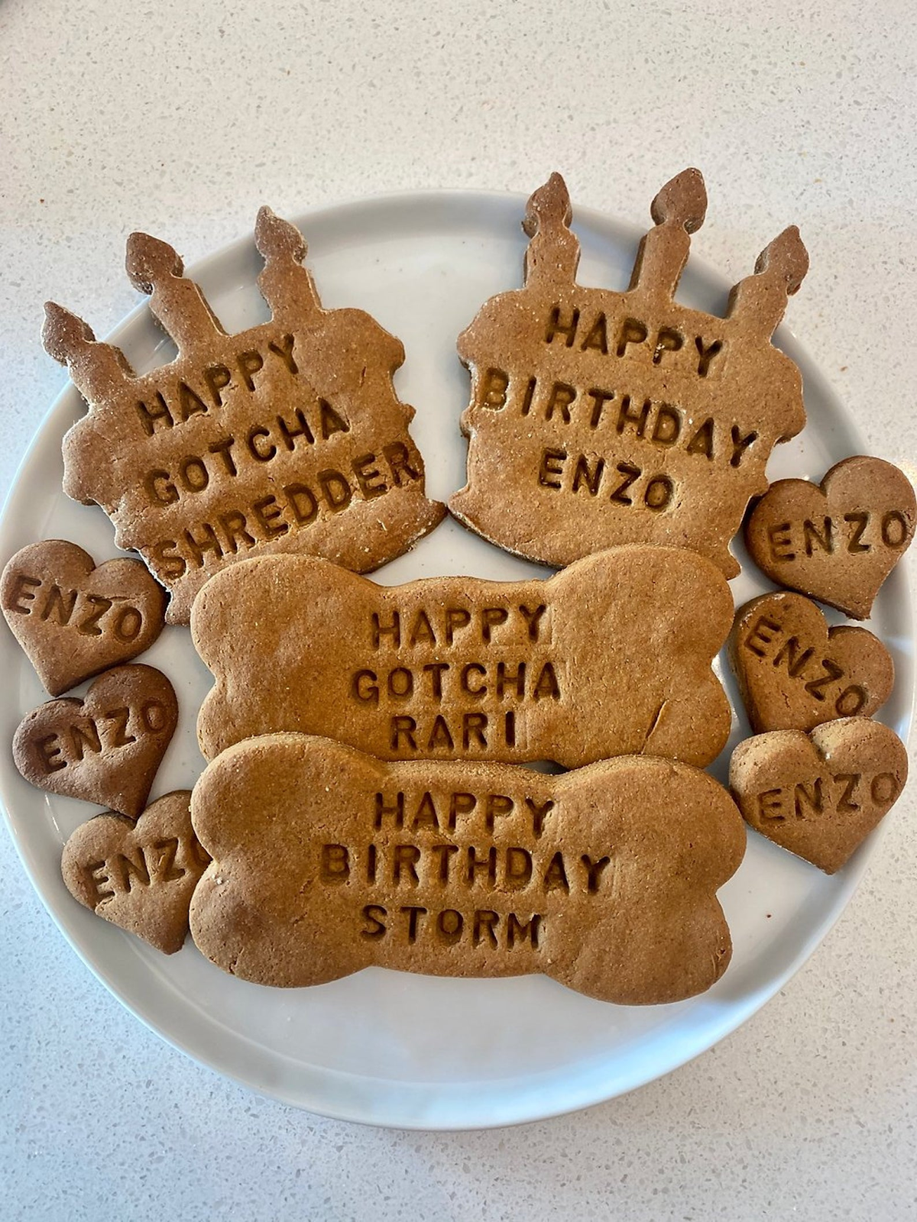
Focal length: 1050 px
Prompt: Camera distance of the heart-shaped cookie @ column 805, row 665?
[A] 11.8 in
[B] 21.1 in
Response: A

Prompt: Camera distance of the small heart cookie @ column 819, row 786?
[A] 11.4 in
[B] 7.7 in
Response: A

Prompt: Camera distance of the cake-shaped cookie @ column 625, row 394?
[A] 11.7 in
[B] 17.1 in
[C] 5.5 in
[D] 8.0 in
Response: A

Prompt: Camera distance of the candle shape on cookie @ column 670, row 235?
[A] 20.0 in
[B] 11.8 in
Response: B

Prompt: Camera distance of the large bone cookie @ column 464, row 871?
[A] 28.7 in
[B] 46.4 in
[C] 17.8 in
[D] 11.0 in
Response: D

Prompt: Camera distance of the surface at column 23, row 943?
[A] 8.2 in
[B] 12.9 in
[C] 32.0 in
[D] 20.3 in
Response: B

